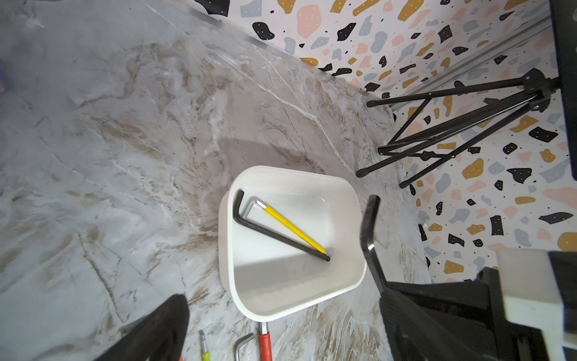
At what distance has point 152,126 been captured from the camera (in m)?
0.240

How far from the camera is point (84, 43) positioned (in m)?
0.217

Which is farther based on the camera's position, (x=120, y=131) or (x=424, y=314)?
(x=120, y=131)

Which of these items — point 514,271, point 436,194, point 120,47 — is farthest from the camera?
point 436,194

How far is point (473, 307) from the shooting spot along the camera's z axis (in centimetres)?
16.0

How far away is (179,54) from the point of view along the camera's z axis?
277 millimetres

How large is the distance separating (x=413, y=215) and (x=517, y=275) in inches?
23.49

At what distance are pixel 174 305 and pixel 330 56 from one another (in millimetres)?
539

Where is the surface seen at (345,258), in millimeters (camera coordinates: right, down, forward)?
(106, 116, 355)

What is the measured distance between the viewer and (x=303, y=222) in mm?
348

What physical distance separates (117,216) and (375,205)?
249 millimetres

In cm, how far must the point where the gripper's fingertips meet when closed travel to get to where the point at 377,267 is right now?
10.9

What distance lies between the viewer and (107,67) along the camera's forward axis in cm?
22.5

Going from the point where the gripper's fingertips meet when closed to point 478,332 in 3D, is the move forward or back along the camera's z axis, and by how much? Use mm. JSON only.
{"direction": "forward", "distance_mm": 57}

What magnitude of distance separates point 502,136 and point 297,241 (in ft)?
2.129

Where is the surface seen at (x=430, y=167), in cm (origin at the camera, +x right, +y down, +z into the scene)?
(38.4, -5.2, 53.4)

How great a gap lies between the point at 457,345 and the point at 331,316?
0.335 metres

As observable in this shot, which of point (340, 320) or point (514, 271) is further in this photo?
point (340, 320)

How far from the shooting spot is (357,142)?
51.4 centimetres

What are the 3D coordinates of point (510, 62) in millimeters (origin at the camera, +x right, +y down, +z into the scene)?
(591, -311, 532)

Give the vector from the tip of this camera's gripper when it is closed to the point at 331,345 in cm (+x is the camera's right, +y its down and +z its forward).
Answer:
(7.8, 19.7, 24.4)

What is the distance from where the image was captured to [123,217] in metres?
0.208

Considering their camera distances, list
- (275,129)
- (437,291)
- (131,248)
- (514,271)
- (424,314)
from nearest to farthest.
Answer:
(424,314), (514,271), (437,291), (131,248), (275,129)

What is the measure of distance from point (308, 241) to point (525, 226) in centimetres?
62.1

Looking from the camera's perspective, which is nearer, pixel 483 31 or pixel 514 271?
pixel 514 271

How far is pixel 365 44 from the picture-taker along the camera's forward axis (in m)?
0.464

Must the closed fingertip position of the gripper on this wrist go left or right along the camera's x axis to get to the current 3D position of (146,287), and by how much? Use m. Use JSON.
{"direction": "left", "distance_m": 0.143}
